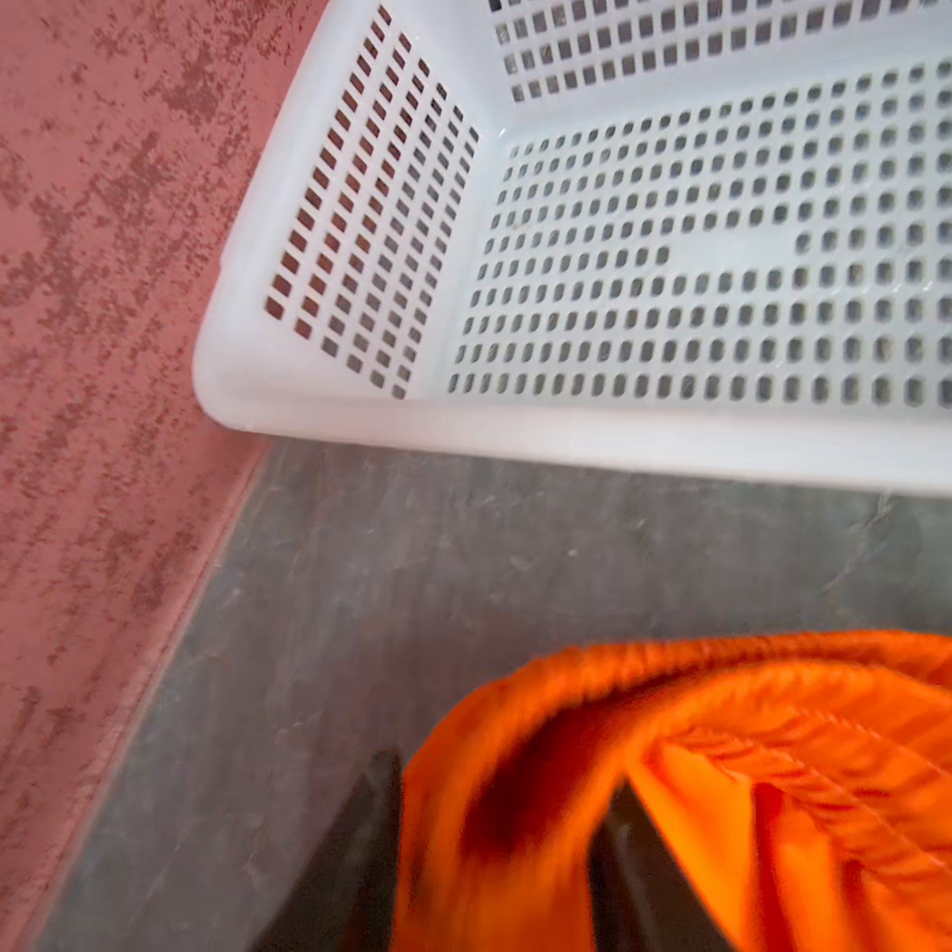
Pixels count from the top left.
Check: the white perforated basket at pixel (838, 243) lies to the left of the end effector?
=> No
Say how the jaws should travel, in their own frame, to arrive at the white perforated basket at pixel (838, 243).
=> 0.142 m right, 0.068 m up, 0.167 m forward
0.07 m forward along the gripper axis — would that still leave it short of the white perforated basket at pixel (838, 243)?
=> Yes
